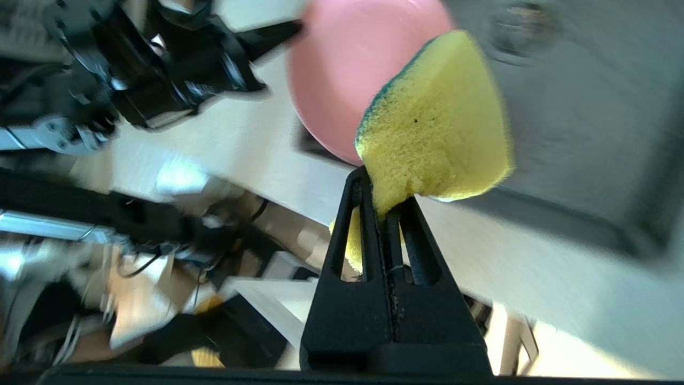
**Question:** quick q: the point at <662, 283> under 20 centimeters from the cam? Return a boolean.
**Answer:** false

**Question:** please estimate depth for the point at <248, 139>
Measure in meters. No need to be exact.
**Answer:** 0.67 meters

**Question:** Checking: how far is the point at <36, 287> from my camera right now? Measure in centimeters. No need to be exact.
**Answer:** 123 centimeters

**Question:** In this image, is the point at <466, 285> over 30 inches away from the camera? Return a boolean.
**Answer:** false

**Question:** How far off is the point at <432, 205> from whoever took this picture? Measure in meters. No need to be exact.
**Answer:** 0.45 meters

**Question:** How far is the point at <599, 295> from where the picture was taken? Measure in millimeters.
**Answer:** 353 millimeters

